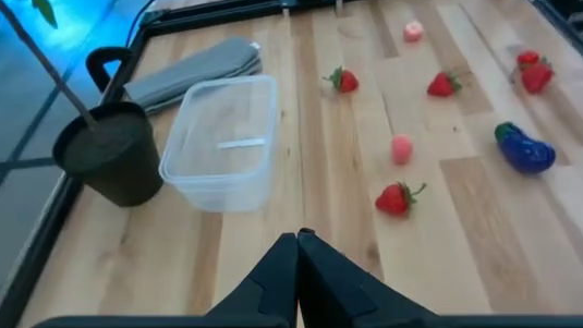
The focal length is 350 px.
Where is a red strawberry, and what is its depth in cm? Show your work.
Position in the image: (395, 202)
Edge pixels: (387, 187), (413, 204)
Apparent size = √((413 - 387)² + (204 - 187)²) = 31 px
Real size ≈ 3.3 cm
Depth = focal length × real size / apparent size = 350 × 3.3 / 31 = 37.3 cm
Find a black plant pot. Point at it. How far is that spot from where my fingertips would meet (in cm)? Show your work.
Where the fingertips would meet: at (294, 247), depth ≈ 11.0 cm
Black plant pot: at (107, 156), depth ≈ 41.8 cm
Forward = object depth - fingertip depth = 41.8 - 11.0 = 30.8 cm
Right of the fingertips ≈ -19.3 cm
Down from the fingertips ≈ -5.4 cm
Straight-line distance = √(forward² + right² + down²) = √(30.8² + (-19.3)² + (-5.4)²) = 36.7 cm
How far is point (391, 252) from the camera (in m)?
0.364
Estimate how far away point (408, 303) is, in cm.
6.1
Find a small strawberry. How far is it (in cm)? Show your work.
Position in the image: (343, 80)
Edge pixels: (333, 72), (354, 90)
Apparent size = √((354 - 333)² + (90 - 72)²) = 28 px
Real size ≈ 4.1 cm
Depth = focal length × real size / apparent size = 350 × 4.1 / 28 = 51.2 cm
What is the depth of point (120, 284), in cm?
40.1
